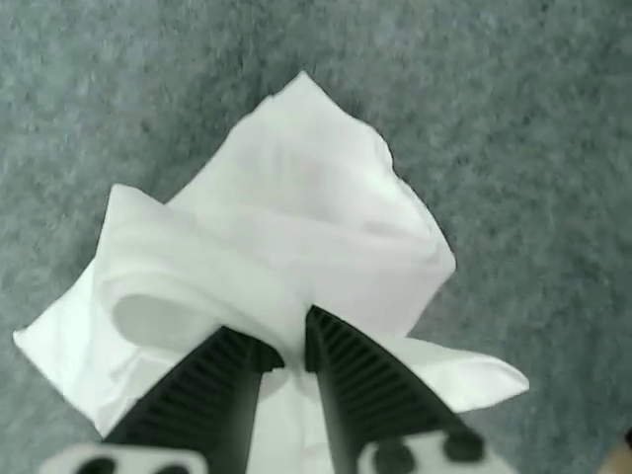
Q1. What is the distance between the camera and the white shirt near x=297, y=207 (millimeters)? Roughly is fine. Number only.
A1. 203

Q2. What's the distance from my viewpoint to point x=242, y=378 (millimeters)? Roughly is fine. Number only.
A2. 101

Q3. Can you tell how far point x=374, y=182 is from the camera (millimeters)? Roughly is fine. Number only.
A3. 204

